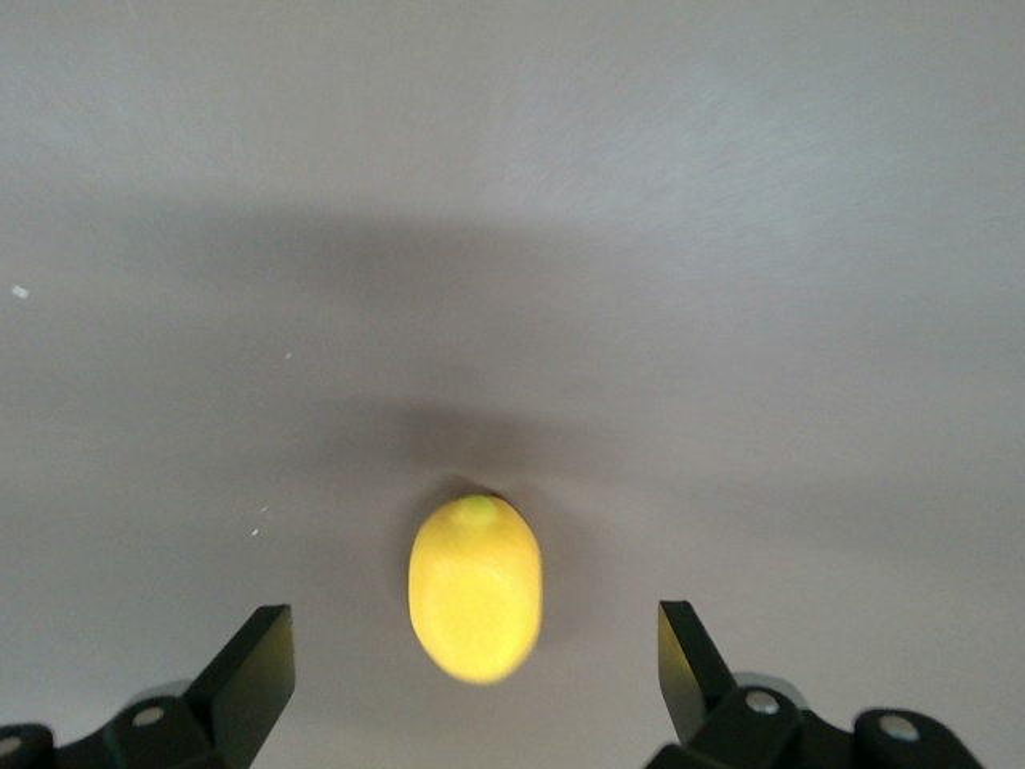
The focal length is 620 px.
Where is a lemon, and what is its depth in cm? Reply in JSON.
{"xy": [474, 590], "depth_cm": 26.0}
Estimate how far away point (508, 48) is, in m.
0.246
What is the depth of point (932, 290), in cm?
26.1
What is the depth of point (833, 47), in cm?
23.8
